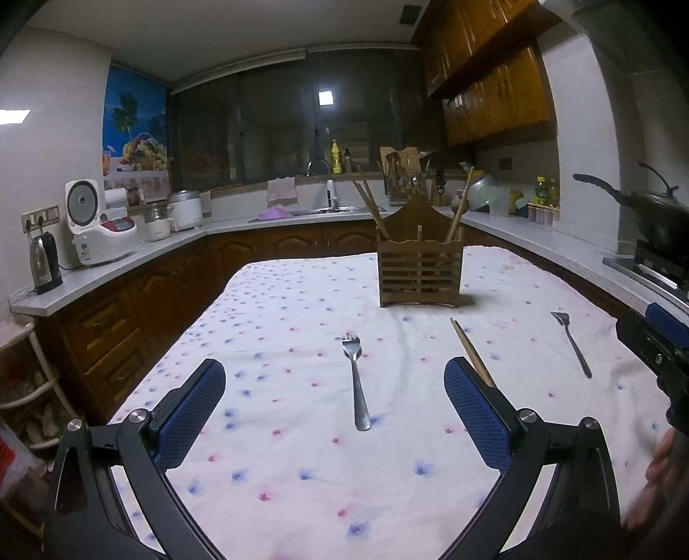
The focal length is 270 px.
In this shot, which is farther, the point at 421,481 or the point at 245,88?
the point at 245,88

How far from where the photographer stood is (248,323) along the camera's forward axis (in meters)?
0.420

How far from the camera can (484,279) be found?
1.772ft

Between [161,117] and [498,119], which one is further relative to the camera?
[161,117]

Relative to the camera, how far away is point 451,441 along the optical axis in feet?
0.625

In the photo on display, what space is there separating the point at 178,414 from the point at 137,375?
1123mm

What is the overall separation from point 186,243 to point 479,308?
137.3cm

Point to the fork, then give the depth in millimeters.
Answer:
(356, 380), 284 millimeters

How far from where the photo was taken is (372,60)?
1.674 metres

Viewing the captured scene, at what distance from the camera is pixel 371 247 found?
1467 millimetres

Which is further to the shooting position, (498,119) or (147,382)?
(498,119)

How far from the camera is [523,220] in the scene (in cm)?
107.4

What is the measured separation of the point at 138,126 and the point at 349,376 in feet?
7.719

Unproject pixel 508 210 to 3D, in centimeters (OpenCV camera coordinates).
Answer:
(87.0, -36.7, 118.7)

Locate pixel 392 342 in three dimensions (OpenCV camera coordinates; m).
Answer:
(0.066, 0.084, 0.352)

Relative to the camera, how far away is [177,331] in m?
1.128

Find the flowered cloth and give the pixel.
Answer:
(302,454)

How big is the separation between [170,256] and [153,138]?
55.50 inches

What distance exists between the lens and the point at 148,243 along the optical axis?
1.216 m
